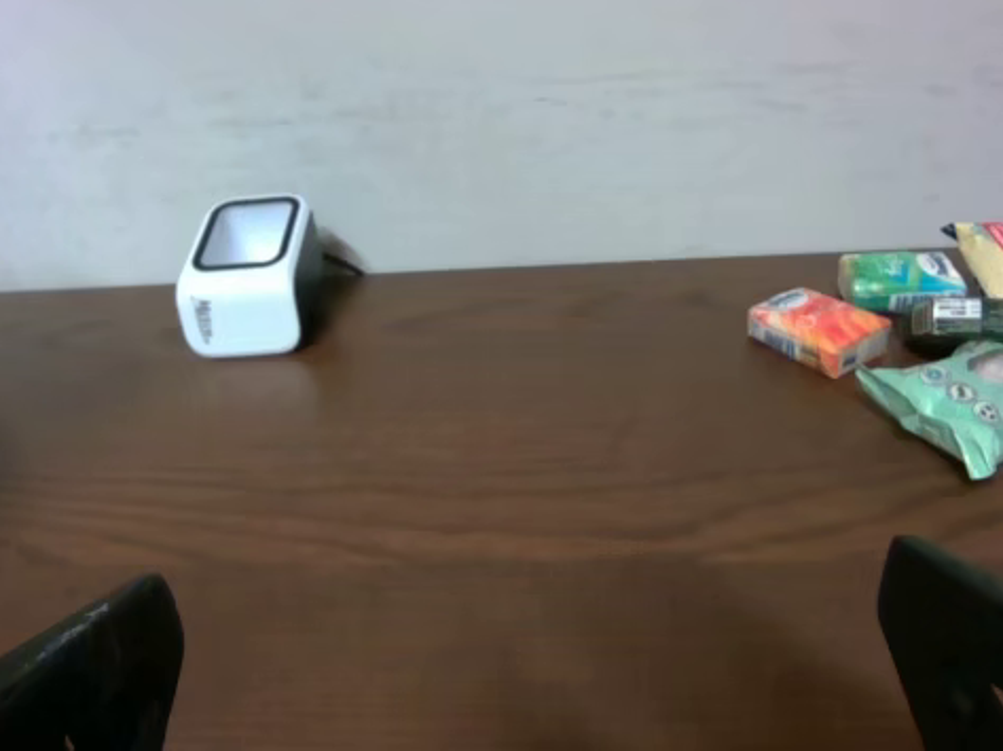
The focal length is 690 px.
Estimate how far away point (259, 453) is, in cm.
41.1
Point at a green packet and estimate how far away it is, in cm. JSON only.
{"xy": [989, 400], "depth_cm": 34.6}
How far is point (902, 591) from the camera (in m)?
0.09
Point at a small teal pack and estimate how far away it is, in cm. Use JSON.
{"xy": [889, 282], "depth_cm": 46.9}
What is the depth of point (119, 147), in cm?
58.8
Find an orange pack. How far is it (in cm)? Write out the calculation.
Location: (824, 331)
Opposite edges: (755, 307), (879, 356)
Apparent size = √((879 - 755)² + (356 - 307)²) = 133 px
True size ≈ 8.1 cm
Depth = focal length × true size / apparent size = 690 × 8.1 / 133 = 42.0 cm
